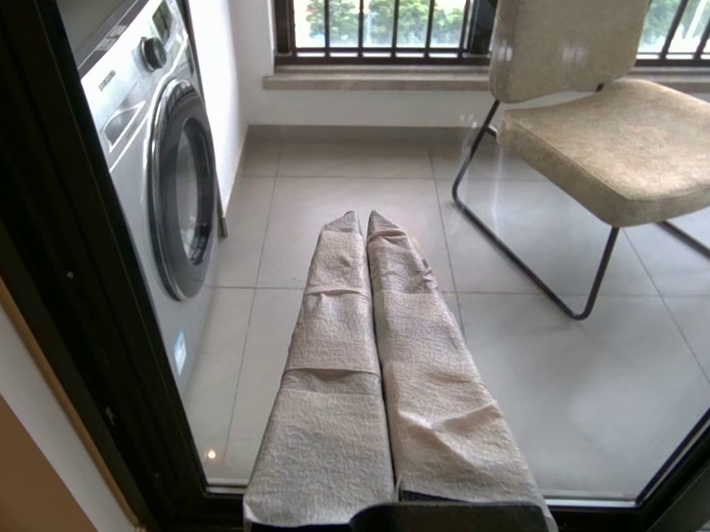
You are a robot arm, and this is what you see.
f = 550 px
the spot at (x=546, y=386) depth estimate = 1.37 metres
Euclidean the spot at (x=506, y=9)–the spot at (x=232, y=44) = 0.88 metres
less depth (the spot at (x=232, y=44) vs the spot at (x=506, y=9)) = the spot at (x=506, y=9)
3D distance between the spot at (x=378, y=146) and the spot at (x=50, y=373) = 1.56 metres
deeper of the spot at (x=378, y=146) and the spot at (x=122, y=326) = the spot at (x=378, y=146)
